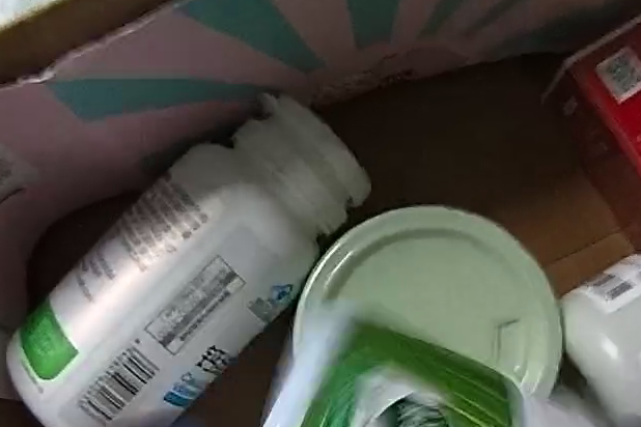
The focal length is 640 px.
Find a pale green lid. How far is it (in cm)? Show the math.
Pixel: (447, 277)
Edge pixels: (317, 266), (558, 313)
Apparent span = sqrt((558 - 317)^2 + (313 - 266)^2) = 246 px
True span ≈ 6.3 cm
Depth = focal length * true span / apparent span = 640 * 6.3 / 246 = 16.4 cm
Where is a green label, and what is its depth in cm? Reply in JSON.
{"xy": [44, 342], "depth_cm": 14.0}
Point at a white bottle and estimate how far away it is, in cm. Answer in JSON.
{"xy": [211, 253], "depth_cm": 14.7}
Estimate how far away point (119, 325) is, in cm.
14.1
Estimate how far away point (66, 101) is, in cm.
12.4
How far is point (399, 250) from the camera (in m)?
0.160
